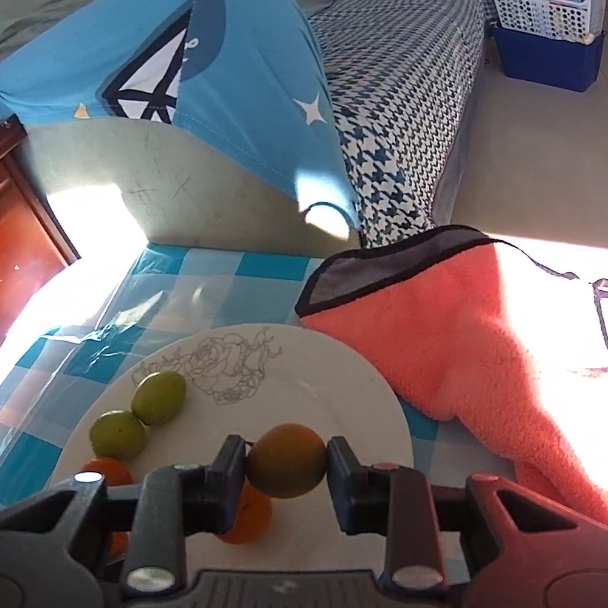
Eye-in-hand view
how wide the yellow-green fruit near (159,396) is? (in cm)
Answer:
2.8 centimeters or so.
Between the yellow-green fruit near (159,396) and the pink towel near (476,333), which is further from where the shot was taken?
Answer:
The yellow-green fruit is more distant.
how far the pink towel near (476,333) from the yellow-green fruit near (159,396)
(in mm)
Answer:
I'd say 178 millimeters.
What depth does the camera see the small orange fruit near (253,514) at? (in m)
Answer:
It's about 0.185 meters away.
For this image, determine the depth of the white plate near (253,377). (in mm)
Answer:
Approximately 268 millimeters.
